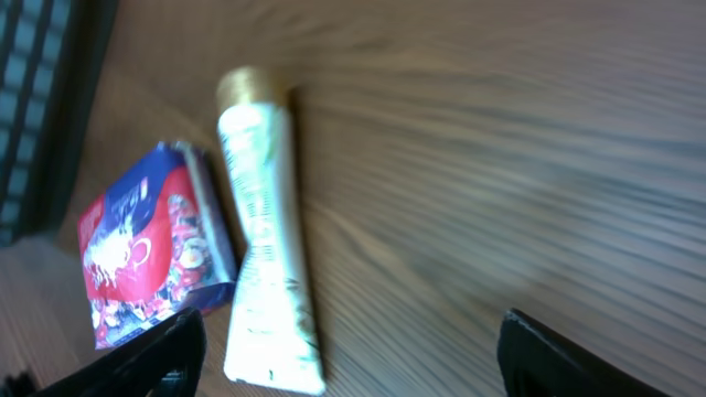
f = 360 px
Query: Report the depth value at the spot at pixel (284, 314). No need to be exact.
Result: Roughly 22 cm.
Query: In this picture, how far from the camera is the spot at pixel (242, 19)? No need to be exact.
Result: Roughly 32 cm.
Query: I need to know: is the spot at pixel (377, 30) nearer the camera than the spot at pixel (632, 347) is? True or false?
Result: False.
